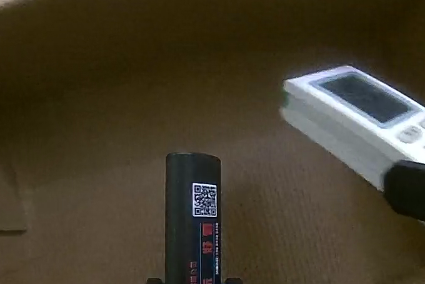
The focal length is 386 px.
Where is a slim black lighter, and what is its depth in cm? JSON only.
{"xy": [192, 263], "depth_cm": 10.8}
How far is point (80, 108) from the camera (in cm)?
22.8
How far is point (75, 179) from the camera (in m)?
0.224
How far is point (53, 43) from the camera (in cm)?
16.4
